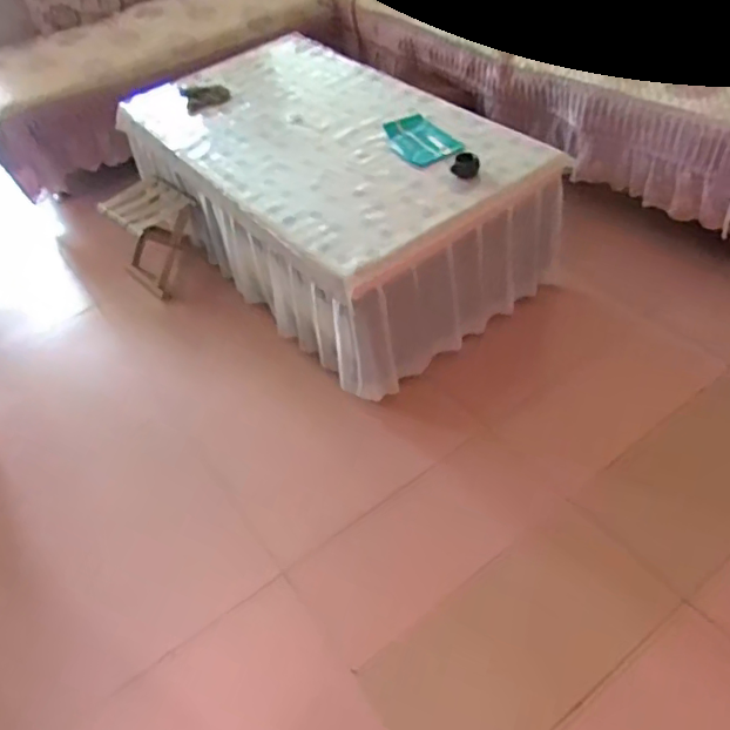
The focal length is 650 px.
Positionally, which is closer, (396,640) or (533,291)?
(396,640)

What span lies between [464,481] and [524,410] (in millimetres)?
370

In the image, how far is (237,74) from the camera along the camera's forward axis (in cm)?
201.1

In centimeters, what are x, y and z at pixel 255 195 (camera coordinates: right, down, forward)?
(-32.3, -49.9, 192.7)

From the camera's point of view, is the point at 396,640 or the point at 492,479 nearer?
the point at 396,640

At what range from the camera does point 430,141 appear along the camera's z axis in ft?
5.692

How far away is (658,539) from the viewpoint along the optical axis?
1.561m

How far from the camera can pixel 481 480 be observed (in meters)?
1.649

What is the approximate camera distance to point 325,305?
1.582 meters

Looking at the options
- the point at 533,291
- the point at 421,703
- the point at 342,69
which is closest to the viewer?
the point at 421,703

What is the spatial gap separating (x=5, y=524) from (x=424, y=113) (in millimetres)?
1676

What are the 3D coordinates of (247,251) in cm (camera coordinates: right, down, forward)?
(-35.3, -33.9, 196.0)

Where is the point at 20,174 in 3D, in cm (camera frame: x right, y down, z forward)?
(-121.6, -67.3, 231.0)

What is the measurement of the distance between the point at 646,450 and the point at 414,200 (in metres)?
0.823

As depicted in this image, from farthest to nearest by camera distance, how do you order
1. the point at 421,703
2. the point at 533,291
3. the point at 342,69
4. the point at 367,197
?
the point at 342,69, the point at 533,291, the point at 367,197, the point at 421,703

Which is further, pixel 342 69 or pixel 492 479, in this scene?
pixel 342 69

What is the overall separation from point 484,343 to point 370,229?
0.562 meters

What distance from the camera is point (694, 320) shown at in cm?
194.3

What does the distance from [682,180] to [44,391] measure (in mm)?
1912

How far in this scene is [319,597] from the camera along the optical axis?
145.5 cm

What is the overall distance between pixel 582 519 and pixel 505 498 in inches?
7.77

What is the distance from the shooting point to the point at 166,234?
6.521 feet

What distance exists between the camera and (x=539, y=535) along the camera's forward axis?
1628 millimetres
